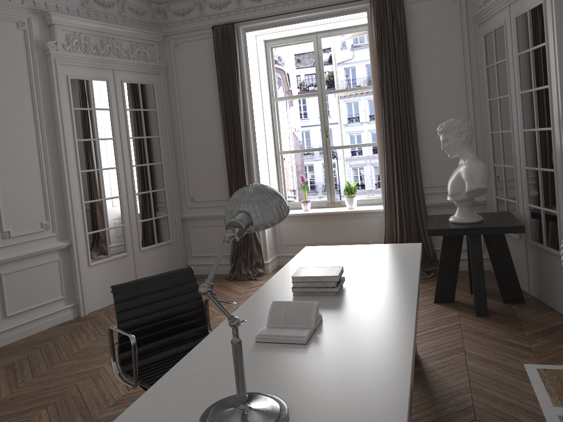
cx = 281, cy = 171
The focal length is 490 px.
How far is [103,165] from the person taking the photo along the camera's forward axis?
541cm

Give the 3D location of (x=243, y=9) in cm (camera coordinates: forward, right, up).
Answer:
(591, -47, 198)

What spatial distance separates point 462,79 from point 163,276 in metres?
4.02

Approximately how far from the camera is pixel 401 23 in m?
5.33

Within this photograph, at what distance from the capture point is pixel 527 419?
2577 mm

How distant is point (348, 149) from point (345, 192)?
3198 millimetres

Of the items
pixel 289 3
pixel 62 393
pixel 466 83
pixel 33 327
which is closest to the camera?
pixel 62 393

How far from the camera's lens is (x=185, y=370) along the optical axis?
6.06 ft

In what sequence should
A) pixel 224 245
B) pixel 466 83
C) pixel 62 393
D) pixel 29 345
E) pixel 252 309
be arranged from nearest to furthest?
1. pixel 224 245
2. pixel 252 309
3. pixel 62 393
4. pixel 29 345
5. pixel 466 83

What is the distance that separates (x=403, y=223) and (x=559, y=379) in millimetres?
2637

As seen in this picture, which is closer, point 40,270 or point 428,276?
point 40,270

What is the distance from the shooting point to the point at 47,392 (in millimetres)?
3422

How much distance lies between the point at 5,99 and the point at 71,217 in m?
1.31

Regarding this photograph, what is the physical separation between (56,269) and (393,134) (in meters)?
3.84

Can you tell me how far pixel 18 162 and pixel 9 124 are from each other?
367mm

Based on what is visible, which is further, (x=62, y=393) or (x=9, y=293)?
(x=9, y=293)

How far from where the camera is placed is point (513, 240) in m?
4.71

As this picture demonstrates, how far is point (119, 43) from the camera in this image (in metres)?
5.65

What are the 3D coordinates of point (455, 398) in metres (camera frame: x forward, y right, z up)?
(2.84, 1.02, -1.33)

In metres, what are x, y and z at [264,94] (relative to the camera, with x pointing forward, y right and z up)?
(6.42, -0.23, 1.01)

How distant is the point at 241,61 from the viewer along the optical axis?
5.97 m

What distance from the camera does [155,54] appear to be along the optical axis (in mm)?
6110

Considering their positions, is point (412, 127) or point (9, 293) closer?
point (9, 293)
